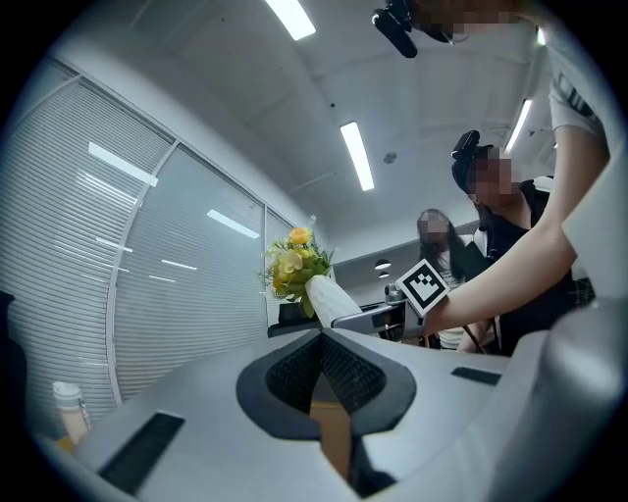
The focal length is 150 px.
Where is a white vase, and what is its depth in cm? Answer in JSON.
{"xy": [330, 300], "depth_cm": 23.7}
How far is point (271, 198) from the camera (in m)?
1.83
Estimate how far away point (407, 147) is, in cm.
229.6
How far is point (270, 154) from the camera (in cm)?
210.2
